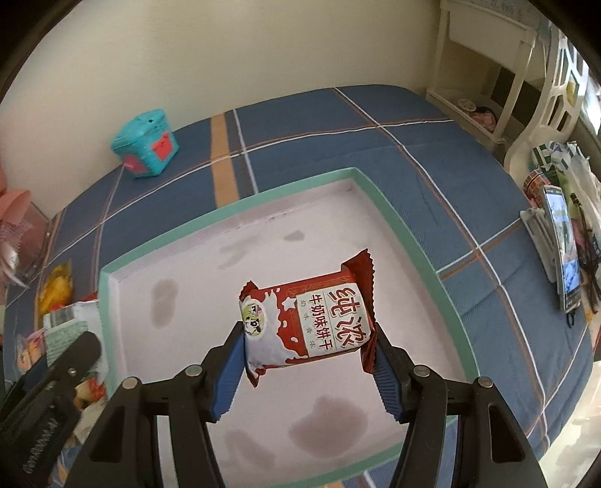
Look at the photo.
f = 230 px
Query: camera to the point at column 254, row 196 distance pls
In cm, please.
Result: 20.3 cm
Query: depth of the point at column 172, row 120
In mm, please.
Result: 315 mm
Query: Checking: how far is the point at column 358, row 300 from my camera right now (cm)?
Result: 10.7 cm
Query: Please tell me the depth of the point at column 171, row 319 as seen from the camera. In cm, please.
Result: 18.2 cm
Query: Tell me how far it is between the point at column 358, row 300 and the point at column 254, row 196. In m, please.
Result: 0.143 m
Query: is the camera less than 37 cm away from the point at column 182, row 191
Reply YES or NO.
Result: YES
